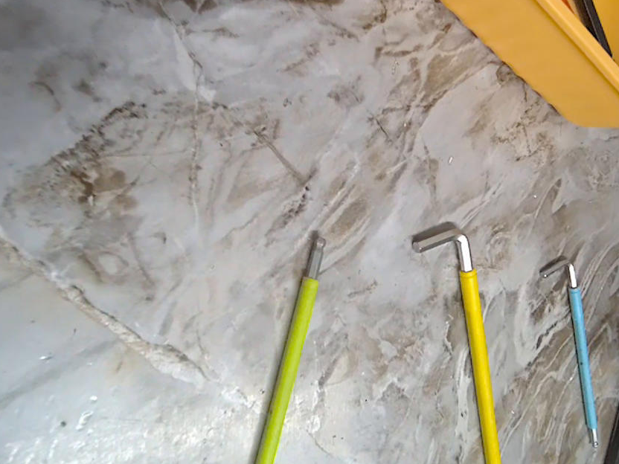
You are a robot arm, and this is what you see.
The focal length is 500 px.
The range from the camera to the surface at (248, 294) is 9.0 inches.
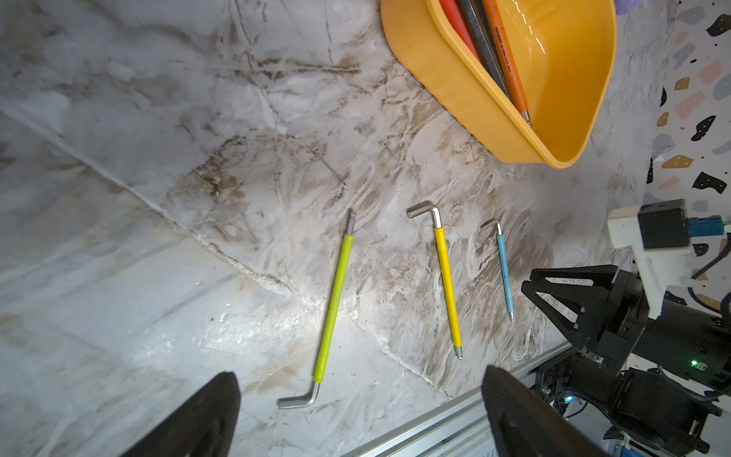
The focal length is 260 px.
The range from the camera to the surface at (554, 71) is 11.6 inches.
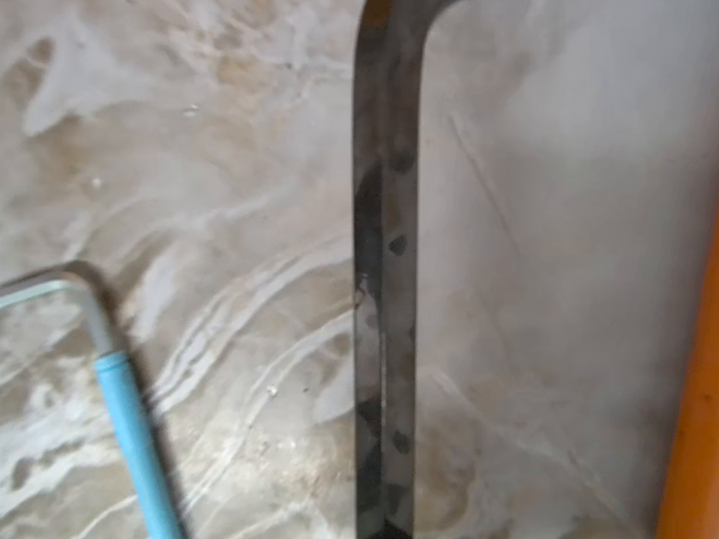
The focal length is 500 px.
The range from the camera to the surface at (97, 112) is 4.9 inches.
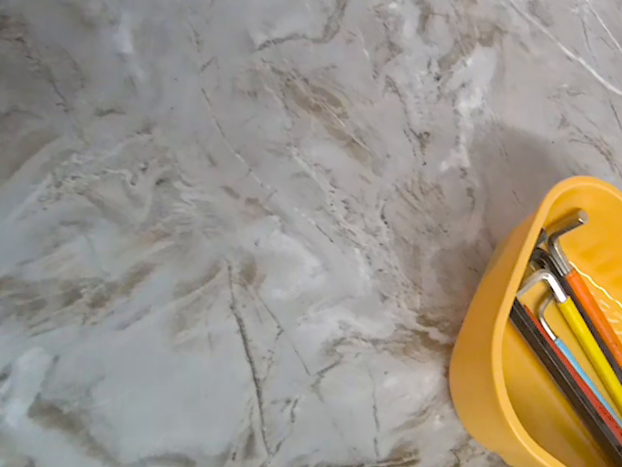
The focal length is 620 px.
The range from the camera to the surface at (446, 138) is 15.4 inches.
